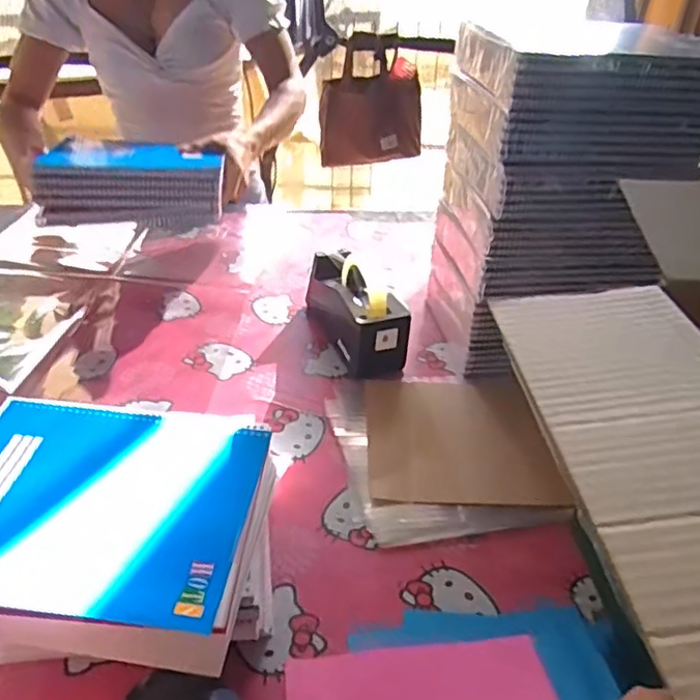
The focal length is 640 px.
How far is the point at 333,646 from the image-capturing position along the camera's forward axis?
21.77 inches

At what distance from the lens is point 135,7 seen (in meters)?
1.144

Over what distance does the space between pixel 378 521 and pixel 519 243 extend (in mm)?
367

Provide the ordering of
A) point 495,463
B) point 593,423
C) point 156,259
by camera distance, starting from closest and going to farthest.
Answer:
1. point 593,423
2. point 495,463
3. point 156,259

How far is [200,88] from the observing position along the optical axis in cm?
120.2

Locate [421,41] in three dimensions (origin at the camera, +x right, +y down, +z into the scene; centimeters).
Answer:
(18.6, -79.7, 165.1)

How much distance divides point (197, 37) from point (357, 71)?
662 mm

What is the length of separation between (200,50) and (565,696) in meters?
1.122

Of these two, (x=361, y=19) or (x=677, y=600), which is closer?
(x=677, y=600)

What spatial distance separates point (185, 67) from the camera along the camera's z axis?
45.56 inches

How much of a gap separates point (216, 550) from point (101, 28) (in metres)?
1.057

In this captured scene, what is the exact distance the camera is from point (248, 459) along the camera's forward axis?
561 mm

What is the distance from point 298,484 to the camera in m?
0.699

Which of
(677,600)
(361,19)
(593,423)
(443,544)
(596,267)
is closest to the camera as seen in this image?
(677,600)

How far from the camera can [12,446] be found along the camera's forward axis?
55.7 centimetres

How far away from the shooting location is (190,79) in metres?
1.175

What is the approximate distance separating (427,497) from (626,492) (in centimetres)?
36.1

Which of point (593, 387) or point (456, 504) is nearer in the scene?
point (593, 387)

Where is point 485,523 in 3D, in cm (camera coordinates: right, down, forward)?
(14.0, 17.9, 66.0)

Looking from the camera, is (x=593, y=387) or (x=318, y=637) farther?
(x=318, y=637)

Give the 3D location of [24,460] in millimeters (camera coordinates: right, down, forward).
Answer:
(-281, 95, 550)

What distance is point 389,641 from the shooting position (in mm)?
559

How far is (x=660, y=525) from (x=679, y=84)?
1.774ft
